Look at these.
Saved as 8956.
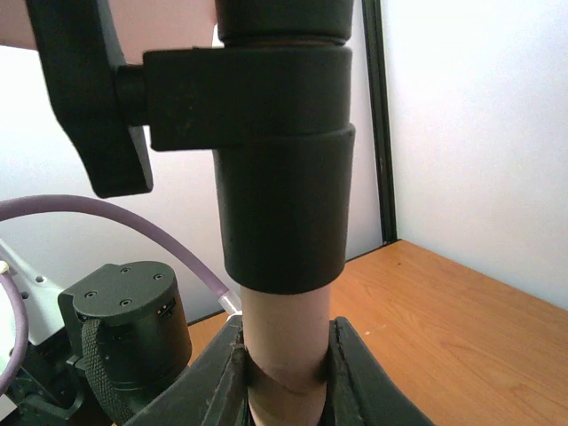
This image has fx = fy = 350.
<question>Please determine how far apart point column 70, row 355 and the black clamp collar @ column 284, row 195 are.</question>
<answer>Around 25.9 centimetres.</answer>
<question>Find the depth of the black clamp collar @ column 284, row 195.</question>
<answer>Around 5.8 centimetres.</answer>
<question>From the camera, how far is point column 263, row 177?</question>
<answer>Around 5.7 centimetres.</answer>
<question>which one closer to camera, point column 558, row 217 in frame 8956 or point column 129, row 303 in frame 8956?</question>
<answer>Point column 129, row 303 in frame 8956.</answer>
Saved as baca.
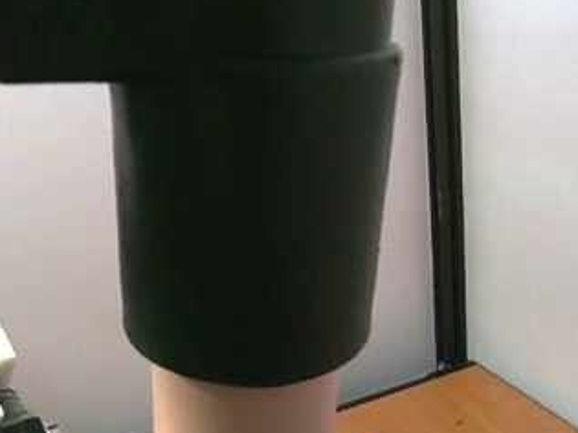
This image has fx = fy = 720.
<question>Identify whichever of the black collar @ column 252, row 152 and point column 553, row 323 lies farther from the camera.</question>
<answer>Point column 553, row 323.</answer>
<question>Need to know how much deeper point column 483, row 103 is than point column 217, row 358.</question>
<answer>Around 73.4 centimetres.</answer>
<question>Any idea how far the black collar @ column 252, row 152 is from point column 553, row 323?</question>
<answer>Around 77.1 centimetres.</answer>
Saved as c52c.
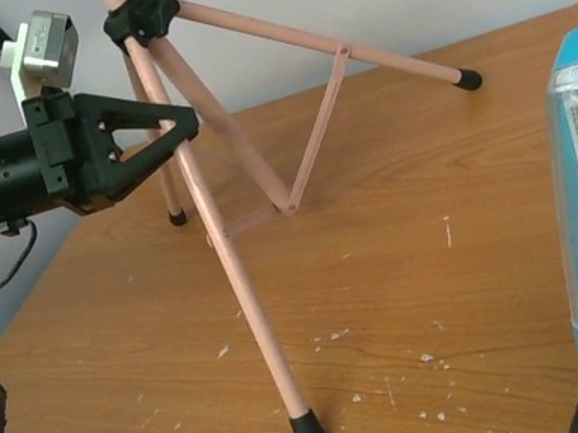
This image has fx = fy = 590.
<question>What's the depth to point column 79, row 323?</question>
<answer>Around 69.8 centimetres.</answer>
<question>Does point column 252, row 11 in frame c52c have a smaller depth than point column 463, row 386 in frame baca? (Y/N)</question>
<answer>Y.</answer>
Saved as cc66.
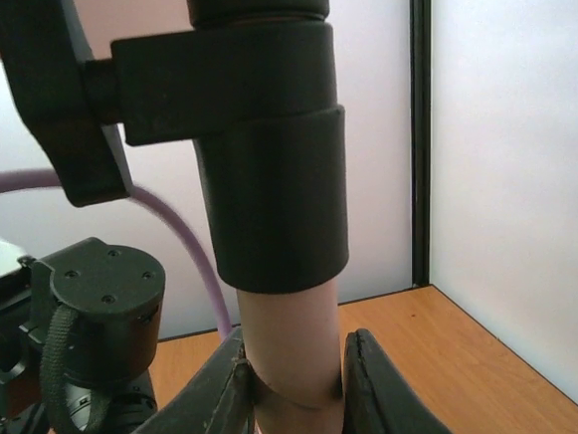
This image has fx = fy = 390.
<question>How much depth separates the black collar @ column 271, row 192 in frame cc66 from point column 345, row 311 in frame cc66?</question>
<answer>Around 71.5 centimetres.</answer>
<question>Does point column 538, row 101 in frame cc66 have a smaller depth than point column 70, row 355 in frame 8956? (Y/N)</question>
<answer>N.</answer>
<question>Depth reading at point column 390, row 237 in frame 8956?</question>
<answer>Around 93.2 centimetres.</answer>
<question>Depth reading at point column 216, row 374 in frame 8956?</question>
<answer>Around 6.1 centimetres.</answer>
